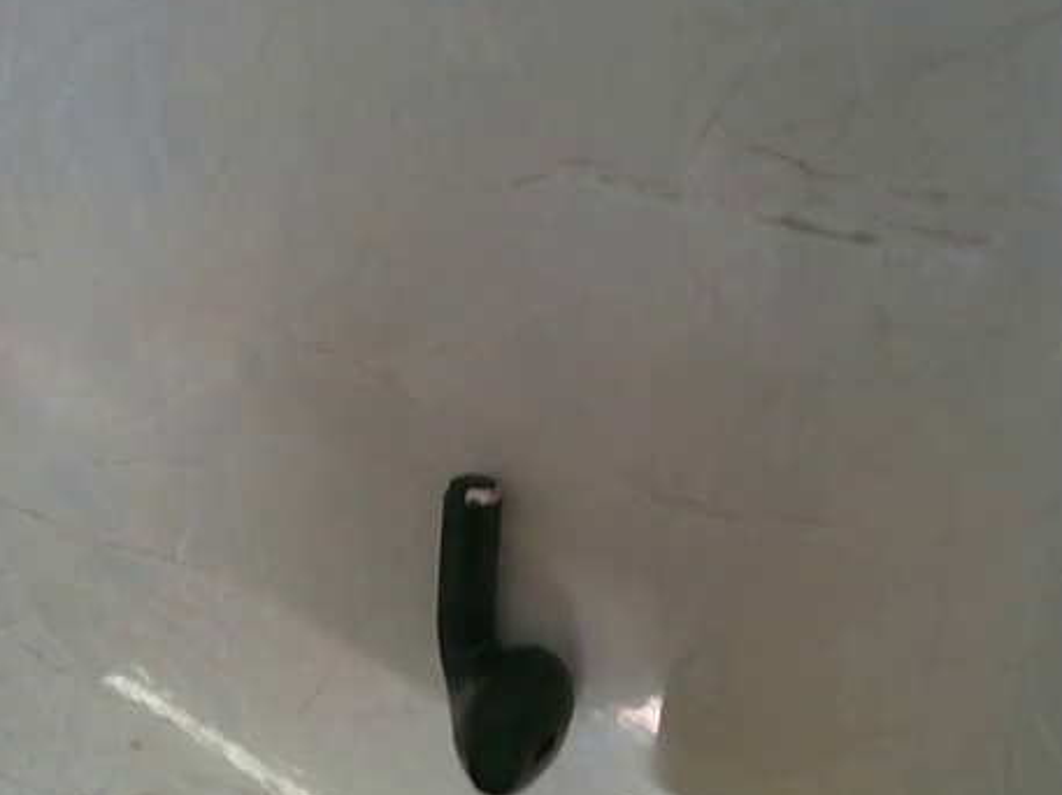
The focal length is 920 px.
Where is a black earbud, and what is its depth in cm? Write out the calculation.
Location: (496, 672)
Opposite edges: (474, 475), (525, 787)
Span in pixels = √((525 − 474)² + (787 − 475)²) = 316 px
Real span ≈ 3.2 cm
Distance = focal length × real span ÷ span in pixels = 920 × 3.2 ÷ 316 = 9.3 cm
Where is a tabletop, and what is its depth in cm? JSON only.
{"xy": [73, 303], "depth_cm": 10.9}
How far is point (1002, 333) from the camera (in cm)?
7.4
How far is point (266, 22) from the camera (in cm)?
8.8
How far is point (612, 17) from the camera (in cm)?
7.7
